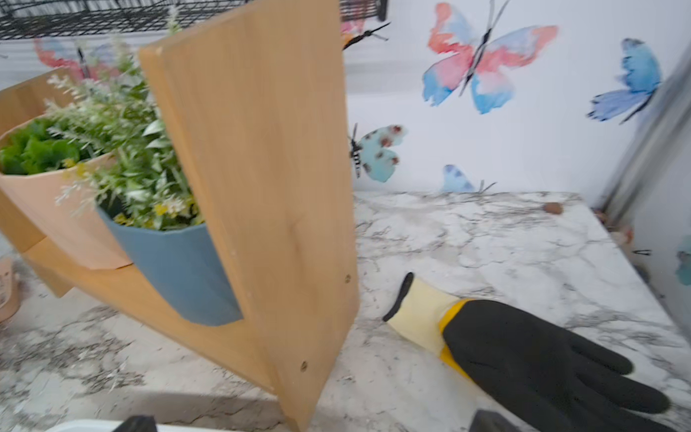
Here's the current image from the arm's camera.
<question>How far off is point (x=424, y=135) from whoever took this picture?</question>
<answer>530 millimetres, roughly.</answer>
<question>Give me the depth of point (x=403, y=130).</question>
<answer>About 528 millimetres from the camera.</answer>
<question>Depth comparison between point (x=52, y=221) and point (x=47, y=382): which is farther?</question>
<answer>Point (x=47, y=382) is more distant.</answer>
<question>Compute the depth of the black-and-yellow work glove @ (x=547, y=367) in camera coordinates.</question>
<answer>It's about 324 millimetres away.</answer>
